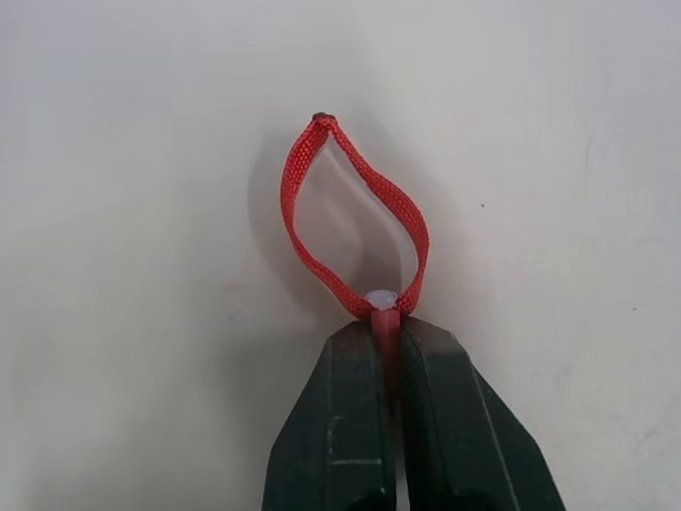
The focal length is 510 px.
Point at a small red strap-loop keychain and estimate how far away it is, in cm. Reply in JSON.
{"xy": [382, 309], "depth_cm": 8.9}
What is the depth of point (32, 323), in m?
0.108
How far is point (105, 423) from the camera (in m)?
0.100
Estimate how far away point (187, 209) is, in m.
0.115
